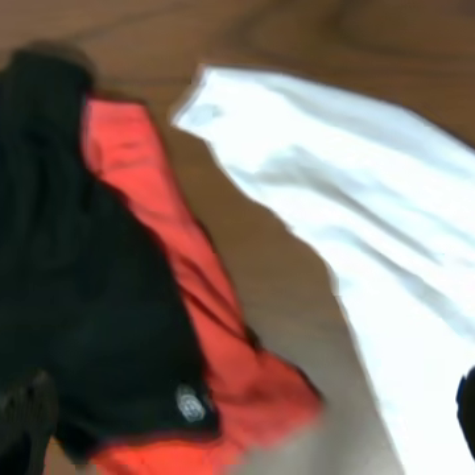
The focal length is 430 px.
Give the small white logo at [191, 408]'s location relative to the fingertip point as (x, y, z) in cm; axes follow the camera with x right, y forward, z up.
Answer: [-5.3, 25.9, -10.8]
